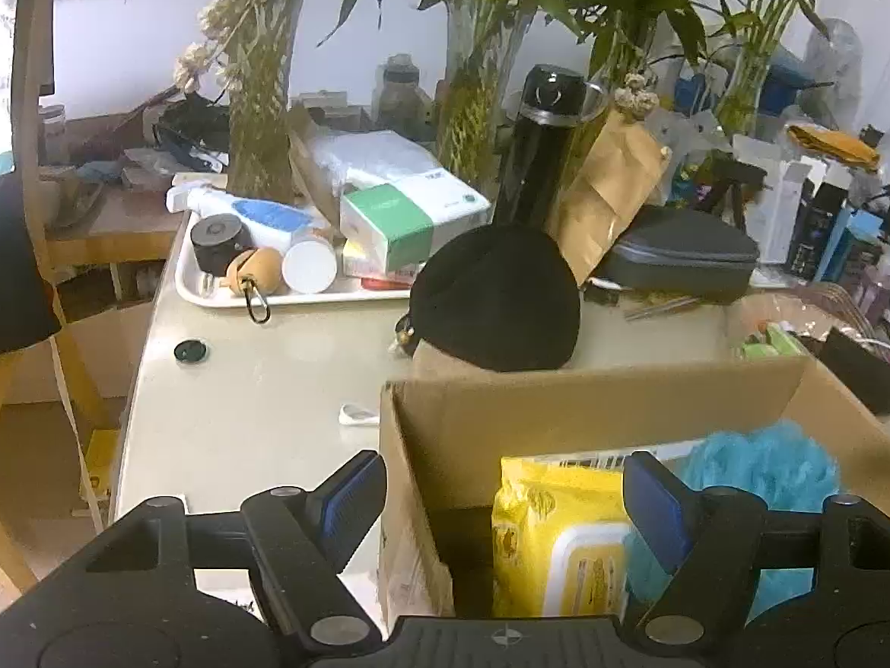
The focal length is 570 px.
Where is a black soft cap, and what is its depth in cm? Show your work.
Location: (495, 297)
Opposite edges: (410, 298), (578, 298)
Size in the image = 578 - 410 = 168 px
True size ≈ 14.5 cm
Depth = focal length * true size / size in the image = 570 * 14.5 / 168 = 49.2 cm
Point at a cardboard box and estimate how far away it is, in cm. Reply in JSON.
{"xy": [444, 431], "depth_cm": 24.9}
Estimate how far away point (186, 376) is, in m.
0.429
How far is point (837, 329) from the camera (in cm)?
58.8
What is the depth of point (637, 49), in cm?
69.5
